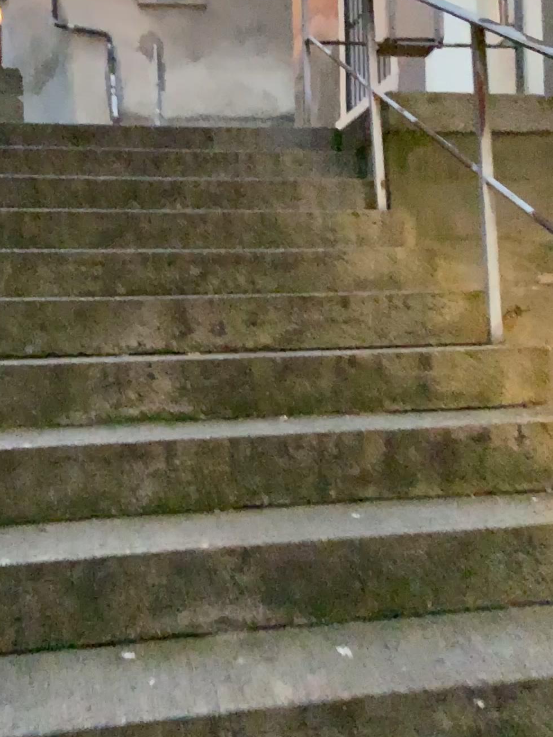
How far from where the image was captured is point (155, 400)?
7.22 feet

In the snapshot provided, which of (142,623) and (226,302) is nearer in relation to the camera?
(142,623)

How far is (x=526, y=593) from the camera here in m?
1.75

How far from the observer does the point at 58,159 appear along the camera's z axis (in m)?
3.80

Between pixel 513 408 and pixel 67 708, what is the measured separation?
140 centimetres

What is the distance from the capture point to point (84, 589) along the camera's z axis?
1.57 meters

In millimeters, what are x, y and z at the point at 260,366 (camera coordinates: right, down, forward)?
(-41, -6, 2367)

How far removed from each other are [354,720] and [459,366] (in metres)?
1.32

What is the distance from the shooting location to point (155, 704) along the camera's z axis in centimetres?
134

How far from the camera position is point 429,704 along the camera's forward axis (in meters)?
1.39

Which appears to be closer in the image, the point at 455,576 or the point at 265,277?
the point at 455,576

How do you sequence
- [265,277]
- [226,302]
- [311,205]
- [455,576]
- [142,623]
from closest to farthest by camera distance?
[142,623]
[455,576]
[226,302]
[265,277]
[311,205]

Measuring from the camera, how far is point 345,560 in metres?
1.67

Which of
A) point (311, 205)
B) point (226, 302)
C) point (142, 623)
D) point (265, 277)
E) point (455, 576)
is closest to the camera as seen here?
point (142, 623)

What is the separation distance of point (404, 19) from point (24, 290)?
2.96 m

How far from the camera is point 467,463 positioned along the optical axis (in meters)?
2.08

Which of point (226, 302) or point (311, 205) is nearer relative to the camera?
point (226, 302)

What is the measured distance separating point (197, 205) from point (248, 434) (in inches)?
62.2

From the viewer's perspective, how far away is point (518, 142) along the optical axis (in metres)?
3.88

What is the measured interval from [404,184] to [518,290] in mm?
632

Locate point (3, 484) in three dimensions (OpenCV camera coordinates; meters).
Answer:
(-0.57, 0.24, 1.86)

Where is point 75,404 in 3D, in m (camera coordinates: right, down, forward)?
(-0.49, 0.09, 2.16)

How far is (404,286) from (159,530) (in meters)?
1.44
